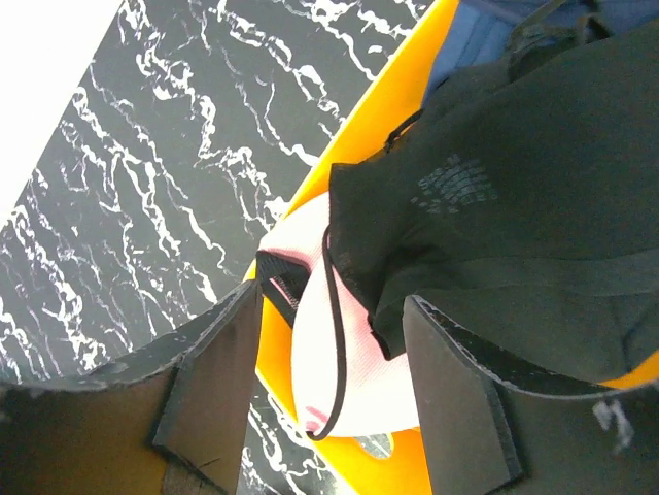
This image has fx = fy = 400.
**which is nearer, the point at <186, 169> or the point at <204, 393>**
point at <204, 393>

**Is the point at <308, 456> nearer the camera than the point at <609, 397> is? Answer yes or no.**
No

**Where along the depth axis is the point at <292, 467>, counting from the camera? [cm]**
38.8

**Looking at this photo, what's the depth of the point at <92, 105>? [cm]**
51.3

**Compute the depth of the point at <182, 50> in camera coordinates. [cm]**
44.3

